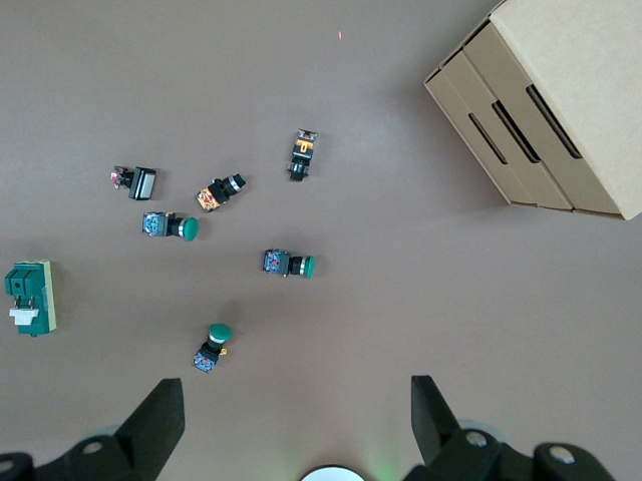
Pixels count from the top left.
Let me know the depth of point (488, 243). Report lengths in cm. Number only. 63.9
Find the depth of point (318, 248). Report lengths in cm. Number only. 64.2
I want to know how far point (379, 309) is from the camera. Report lengths in cm. Number only. 65.9
How far from the camera would you say point (88, 417) is? Report lengths in cm. Number only. 69.4
Could you estimate how far point (133, 135) is from the camera? Report lengths in cm. Number only. 61.3
Could you estimate how far point (131, 164) is from the camera? Report lengths in cm. Number only. 62.0
What's the distance between point (131, 164) and point (488, 243)? Report lengths in cm. Number only. 59.3
